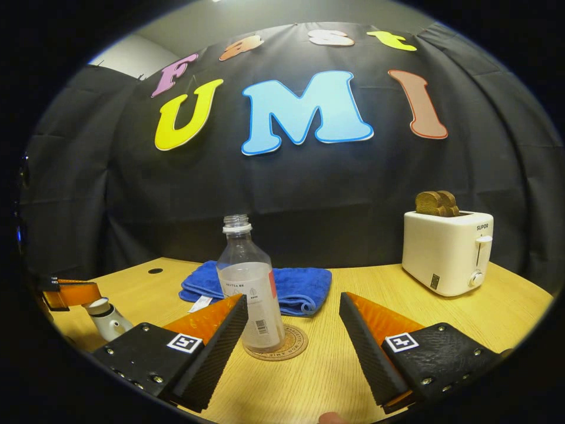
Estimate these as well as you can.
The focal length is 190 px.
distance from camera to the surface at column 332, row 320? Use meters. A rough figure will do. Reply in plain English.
It's roughly 0.24 meters from the lens.

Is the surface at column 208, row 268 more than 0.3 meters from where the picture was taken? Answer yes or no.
Yes

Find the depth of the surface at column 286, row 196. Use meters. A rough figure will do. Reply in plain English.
Estimated at 0.47 meters.

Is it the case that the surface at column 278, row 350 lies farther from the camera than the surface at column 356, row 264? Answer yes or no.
No

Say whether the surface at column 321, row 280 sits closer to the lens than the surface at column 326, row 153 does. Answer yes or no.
Yes

